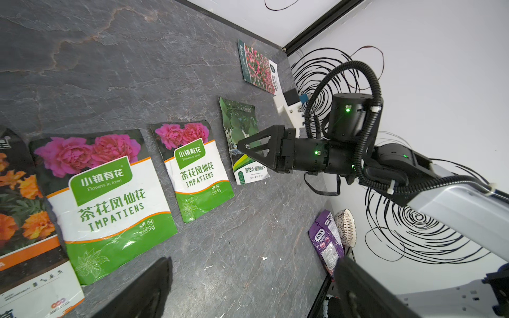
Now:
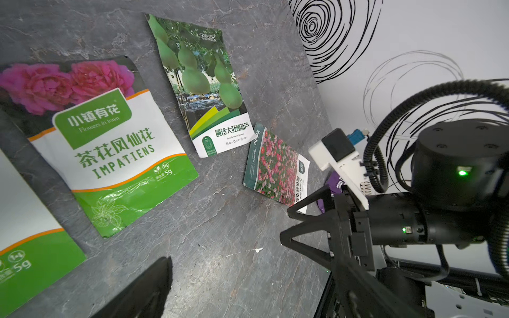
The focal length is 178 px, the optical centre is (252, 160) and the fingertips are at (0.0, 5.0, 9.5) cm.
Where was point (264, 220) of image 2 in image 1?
[269, 237]
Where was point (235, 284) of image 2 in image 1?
[248, 279]
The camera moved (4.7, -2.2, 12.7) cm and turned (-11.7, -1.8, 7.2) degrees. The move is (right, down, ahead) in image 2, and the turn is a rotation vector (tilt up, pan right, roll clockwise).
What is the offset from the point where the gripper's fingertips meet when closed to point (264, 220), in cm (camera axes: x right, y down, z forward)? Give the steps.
In image 1: (269, 237)
Lens distortion: small, but non-square pixels can throw off triangulation
Depth ≈ 29.2 cm
Right of the camera ≈ 1.9 cm
Down from the camera ≈ 9.1 cm
From the fingertips = (right, down, depth) - fingertips = (1.9, 9.1, 29.2) - (0.0, 5.0, 9.5) = (1.9, 4.1, 19.7) cm
Between the fingers? no
